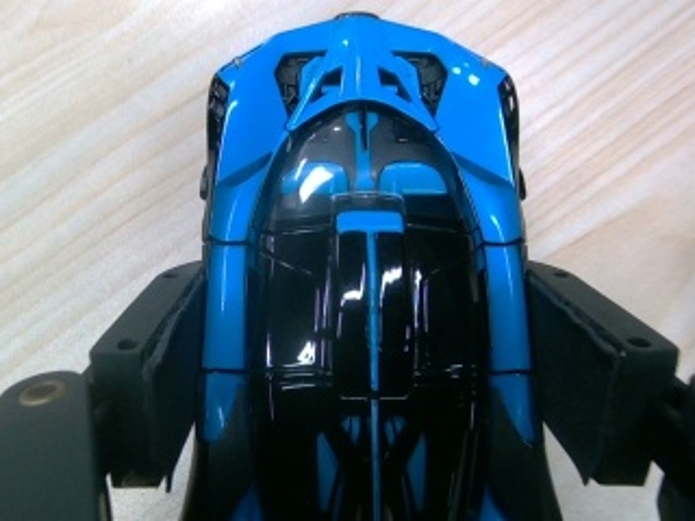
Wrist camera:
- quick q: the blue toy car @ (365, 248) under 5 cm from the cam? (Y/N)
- N
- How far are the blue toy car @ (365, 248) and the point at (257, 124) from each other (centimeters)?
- 3.1 cm
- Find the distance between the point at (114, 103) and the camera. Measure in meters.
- 0.141 m
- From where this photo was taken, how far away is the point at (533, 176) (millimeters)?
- 140 mm
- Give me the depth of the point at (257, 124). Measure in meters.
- 0.087 m
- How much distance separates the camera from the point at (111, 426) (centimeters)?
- 6.2 cm
